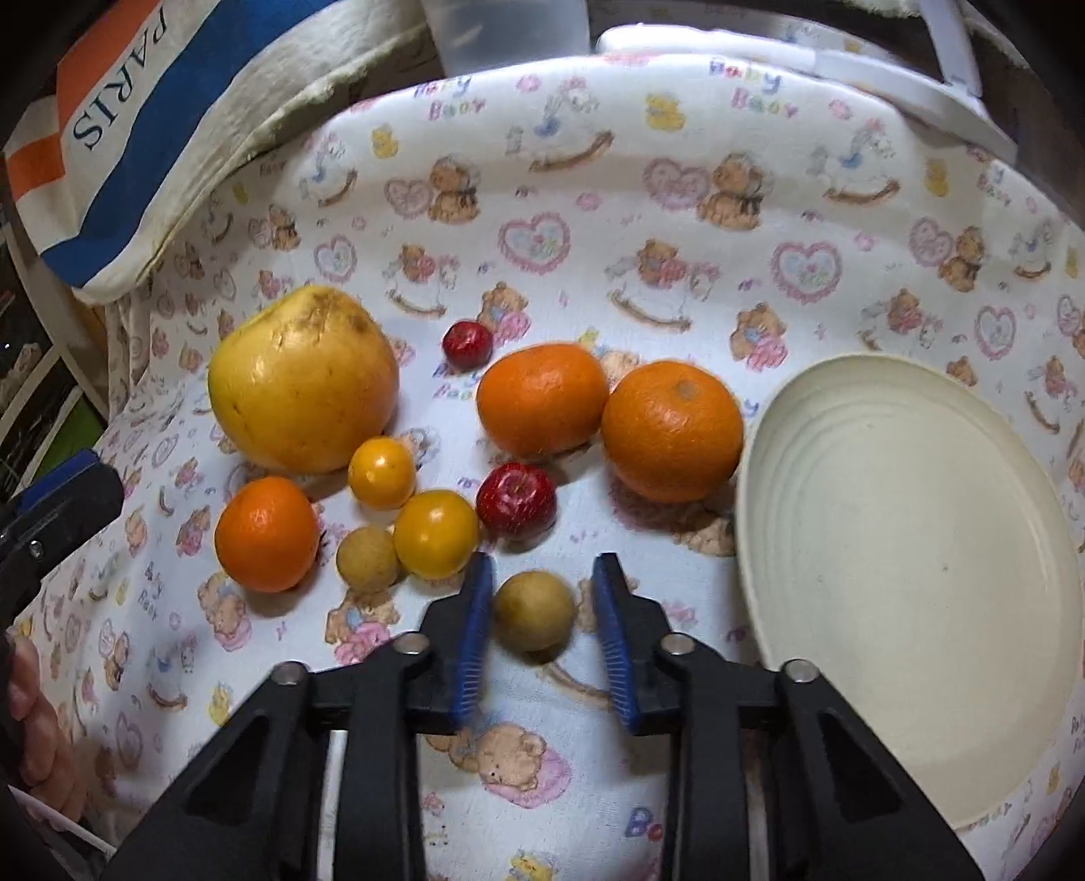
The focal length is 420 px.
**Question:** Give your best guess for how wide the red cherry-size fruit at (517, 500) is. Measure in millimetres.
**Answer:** 27

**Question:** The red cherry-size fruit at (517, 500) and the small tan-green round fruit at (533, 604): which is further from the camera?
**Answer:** red cherry-size fruit

